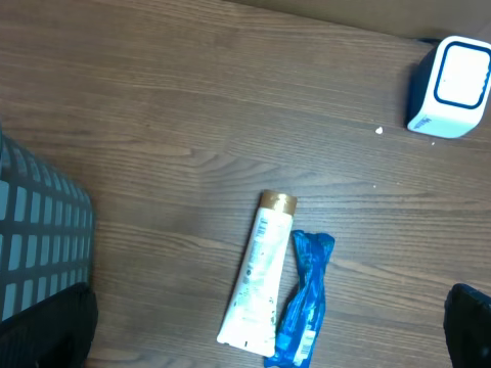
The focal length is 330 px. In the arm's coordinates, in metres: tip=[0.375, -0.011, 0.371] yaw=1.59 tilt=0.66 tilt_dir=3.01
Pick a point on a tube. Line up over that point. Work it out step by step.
Tube: at (247, 333)
Going straight down, the gripper lands at: (233, 260)
Offset right in the image ≈ 0.020 m
Offset up in the image ≈ -0.093 m
Image right, in the arm's axes = (cos(yaw), sin(yaw)) = (cos(1.59), sin(1.59)) = (-0.019, 1.000)
Image up, in the arm's axes = (-sin(yaw), cos(yaw)) = (-1.000, -0.019)
Move = offset right × image right + offset up × image up = 0.020 × (-0.019, 1.000) + (-0.093) × (-1.000, -0.019) = (0.093, 0.022) m
New position = tip + move = (0.375, -0.011) + (0.093, 0.022) = (0.468, 0.011) m
Length of the move = √(0.093² + 0.022²) = 0.096 m
Lined up to begin with (within 0.02 m)? 0.096 ≥ 0.02, so no
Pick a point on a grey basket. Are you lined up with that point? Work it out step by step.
Grey basket: at (14, 211)
Going straight down, the gripper lands at: (233, 260)
Offset right in the image ≈ -0.165 m
Offset up in the image ≈ 0.040 m
Image right, in the arm's axes = (cos(yaw), sin(yaw)) = (cos(1.59), sin(1.59)) = (-0.019, 1.000)
Image up, in the arm's axes = (-sin(yaw), cos(yaw)) = (-1.000, -0.019)
Move = offset right × image right + offset up × image up = -0.165 × (-0.019, 1.000) + 0.040 × (-1.000, -0.019) = (-0.037, -0.166) m
New position = tip + move = (0.375, -0.011) + (-0.037, -0.166) = (0.338, -0.177) m
Length of the move = √((-0.037)² + (-0.166)²) = 0.170 m
Lined up (within 0.02 m)? 0.170 ≥ 0.02, so no
